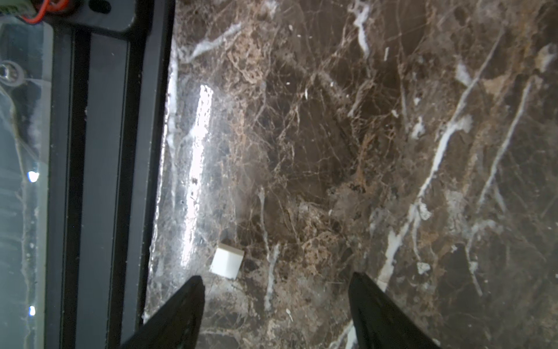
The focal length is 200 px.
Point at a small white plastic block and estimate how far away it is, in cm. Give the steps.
Position in the image: (227, 259)
Edges: (214, 257), (240, 266)
Apparent size = √((240 − 214)² + (266 − 257)²) = 28 px
True size ≈ 1.7 cm
Distance = focal length × true size / apparent size = 200 × 1.7 / 28 = 12.1 cm
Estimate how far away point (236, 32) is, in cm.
11.5
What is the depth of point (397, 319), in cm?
6.6
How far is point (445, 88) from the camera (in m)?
0.126
